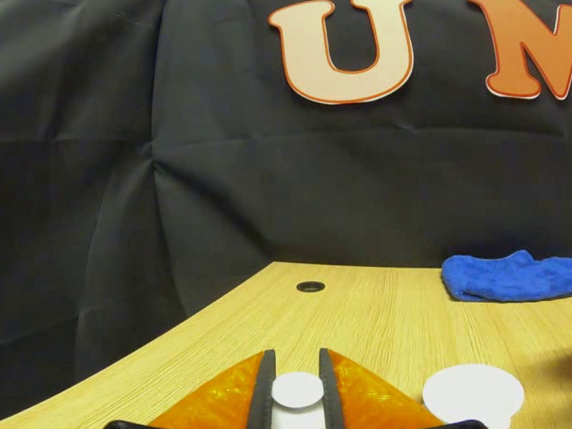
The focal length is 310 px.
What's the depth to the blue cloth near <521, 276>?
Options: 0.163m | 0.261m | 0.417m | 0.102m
0.417m
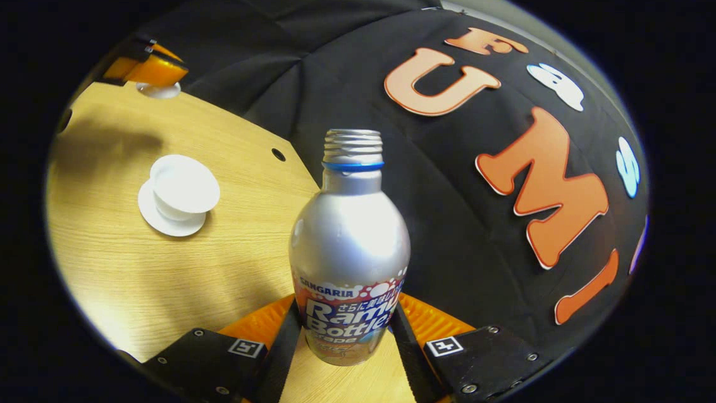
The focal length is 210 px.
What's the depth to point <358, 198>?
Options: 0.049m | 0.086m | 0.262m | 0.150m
0.086m
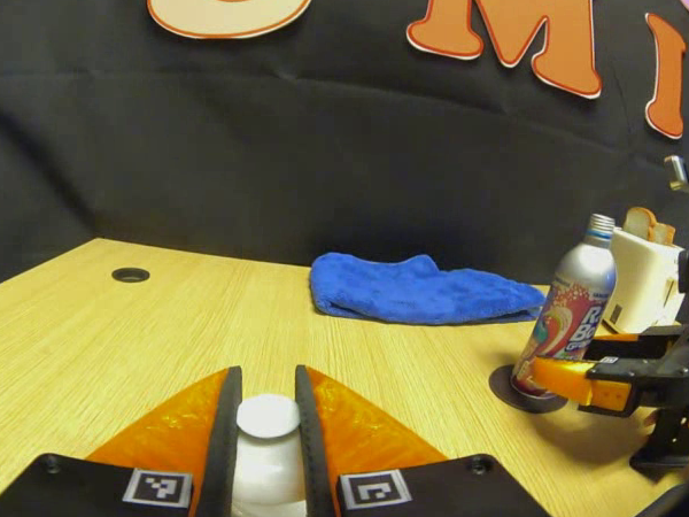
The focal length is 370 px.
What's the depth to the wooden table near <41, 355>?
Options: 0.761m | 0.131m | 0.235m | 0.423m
0.235m
